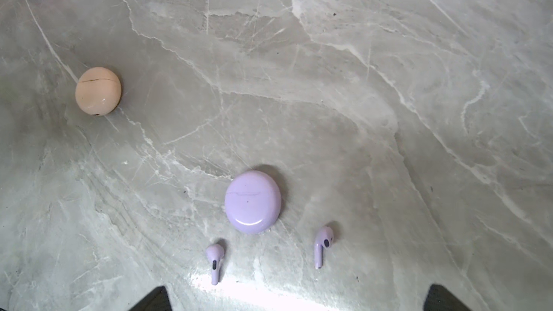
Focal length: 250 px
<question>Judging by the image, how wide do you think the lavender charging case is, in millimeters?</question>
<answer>48</answer>
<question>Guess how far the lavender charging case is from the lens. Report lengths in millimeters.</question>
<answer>208</answer>
